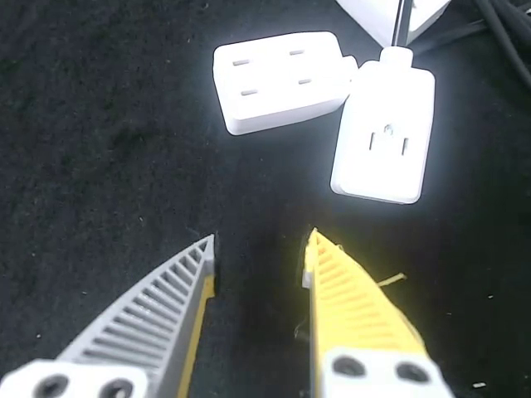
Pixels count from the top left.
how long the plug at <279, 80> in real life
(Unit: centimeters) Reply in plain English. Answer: The length of the plug at <279, 80> is about 5.2 cm.
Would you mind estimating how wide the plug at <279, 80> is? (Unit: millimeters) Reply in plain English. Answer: To grasp the plug at <279, 80>, the gripper must open about 32 mm.
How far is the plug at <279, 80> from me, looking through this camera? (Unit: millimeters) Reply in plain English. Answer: In this image, the depth of the plug at <279, 80> is roughly 136 mm.
